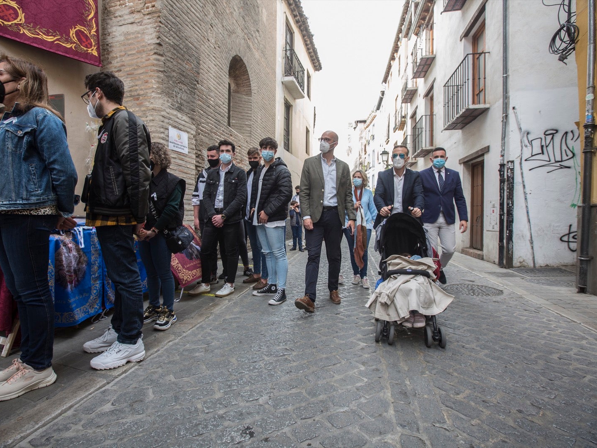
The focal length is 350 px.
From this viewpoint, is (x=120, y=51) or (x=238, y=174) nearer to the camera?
(x=238, y=174)

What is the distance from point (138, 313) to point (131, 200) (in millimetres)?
909

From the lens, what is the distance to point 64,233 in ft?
10.9

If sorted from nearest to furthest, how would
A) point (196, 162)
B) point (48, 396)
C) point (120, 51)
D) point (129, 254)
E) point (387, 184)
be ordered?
point (48, 396)
point (129, 254)
point (387, 184)
point (120, 51)
point (196, 162)

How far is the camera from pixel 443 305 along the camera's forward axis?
3.04 m

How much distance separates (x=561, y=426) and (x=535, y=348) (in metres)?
1.28

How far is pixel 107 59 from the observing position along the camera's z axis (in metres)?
6.33

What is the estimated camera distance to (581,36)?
5.40 meters

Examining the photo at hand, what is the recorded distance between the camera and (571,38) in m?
6.39

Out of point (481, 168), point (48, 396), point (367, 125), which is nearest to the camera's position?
point (48, 396)

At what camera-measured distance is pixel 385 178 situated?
16.0ft

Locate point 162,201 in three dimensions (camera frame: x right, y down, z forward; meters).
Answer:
(-1.38, -0.23, 3.44)

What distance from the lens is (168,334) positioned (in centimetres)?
330

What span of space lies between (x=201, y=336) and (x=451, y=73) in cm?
1200

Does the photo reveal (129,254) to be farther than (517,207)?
No

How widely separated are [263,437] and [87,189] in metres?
2.13

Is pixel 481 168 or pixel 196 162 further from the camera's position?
pixel 481 168

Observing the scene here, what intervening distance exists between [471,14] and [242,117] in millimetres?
7260

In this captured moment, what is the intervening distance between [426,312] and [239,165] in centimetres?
768

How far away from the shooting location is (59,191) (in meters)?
2.23

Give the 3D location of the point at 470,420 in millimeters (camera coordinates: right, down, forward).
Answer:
(991, 1136, 2042)

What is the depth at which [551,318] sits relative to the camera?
4086mm

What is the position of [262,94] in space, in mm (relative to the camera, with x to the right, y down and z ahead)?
(-1258, -4446, 11840)
